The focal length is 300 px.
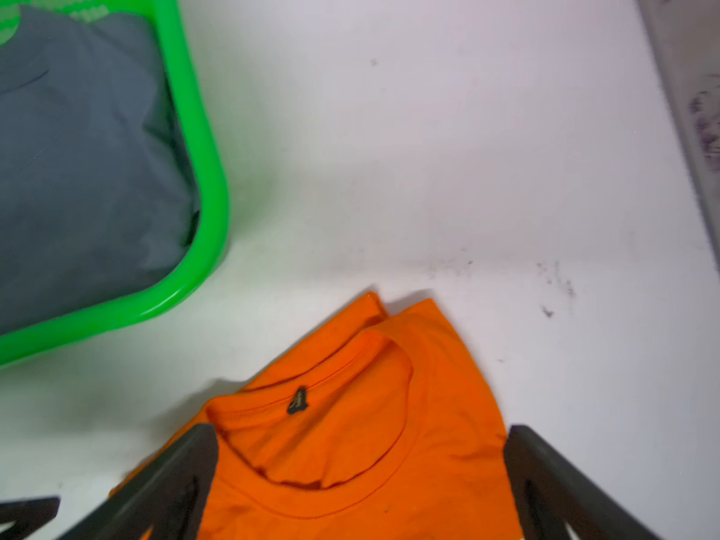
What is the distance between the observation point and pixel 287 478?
23.5 cm

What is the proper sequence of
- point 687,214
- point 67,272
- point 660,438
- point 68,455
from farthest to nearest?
point 687,214 > point 660,438 > point 68,455 > point 67,272

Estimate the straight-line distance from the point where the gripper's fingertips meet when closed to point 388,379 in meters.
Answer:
0.150

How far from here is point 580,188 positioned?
29.6cm

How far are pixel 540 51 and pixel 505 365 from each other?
11.92 inches

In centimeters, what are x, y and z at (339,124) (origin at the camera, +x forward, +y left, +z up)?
(29.4, 2.0, 13.2)

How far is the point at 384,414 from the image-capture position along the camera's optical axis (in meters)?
0.239

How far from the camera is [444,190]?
0.944 ft

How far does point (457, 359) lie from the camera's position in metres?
0.244

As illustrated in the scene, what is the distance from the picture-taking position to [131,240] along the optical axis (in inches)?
8.13

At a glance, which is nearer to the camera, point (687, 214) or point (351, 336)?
point (351, 336)

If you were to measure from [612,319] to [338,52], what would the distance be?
0.352 m

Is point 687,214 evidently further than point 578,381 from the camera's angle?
Yes

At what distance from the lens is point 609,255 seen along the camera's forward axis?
286 mm

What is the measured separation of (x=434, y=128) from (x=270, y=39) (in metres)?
0.188

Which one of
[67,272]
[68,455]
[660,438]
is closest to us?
[67,272]

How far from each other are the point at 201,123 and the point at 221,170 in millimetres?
32

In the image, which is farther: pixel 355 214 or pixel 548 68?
pixel 548 68

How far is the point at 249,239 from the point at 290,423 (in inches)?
5.94

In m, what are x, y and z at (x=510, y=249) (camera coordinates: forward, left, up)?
(0.281, -0.137, 0.018)

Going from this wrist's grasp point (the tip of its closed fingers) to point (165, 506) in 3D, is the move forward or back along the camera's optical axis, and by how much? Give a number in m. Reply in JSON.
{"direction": "back", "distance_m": 0.021}

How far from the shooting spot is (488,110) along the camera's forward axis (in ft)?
1.001

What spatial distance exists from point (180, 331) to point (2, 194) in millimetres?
157

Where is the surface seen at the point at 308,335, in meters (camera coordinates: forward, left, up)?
(0.255, 0.043, -0.052)

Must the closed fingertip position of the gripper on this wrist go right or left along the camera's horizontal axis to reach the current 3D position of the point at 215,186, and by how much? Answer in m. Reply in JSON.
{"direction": "left", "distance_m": 0.084}

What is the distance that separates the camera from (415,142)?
29.5 centimetres

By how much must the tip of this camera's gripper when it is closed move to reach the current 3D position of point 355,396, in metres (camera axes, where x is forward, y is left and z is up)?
(0.144, 0.002, -0.043)
